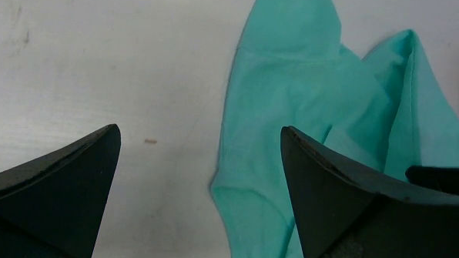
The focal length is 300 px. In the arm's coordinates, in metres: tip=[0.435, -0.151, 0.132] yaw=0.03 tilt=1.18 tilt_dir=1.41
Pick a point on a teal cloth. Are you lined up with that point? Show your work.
Teal cloth: pixel (379, 108)
Going straight down, the gripper lands at: (149, 147)
Error right in the picture ≈ 0.272 m
Error up in the picture ≈ 0.057 m
Picture right, in the arm's axes = (cos(yaw), sin(yaw)) = (cos(0.03), sin(0.03)) = (1.000, 0.030)
Picture up, in the arm's axes = (-sin(yaw), cos(yaw)) = (-0.030, 1.000)
Move = error right · picture right + error up · picture up = 0.272 · (1.000, 0.030) + 0.057 · (-0.030, 1.000) = (0.270, 0.065) m
New position = tip + move = (0.435, -0.151) + (0.270, 0.065) = (0.705, -0.086) m
Length of the move = √(0.270² + 0.065²) = 0.278 m
Lined up (within 0.02 m)? 0.278 ≥ 0.02, so no
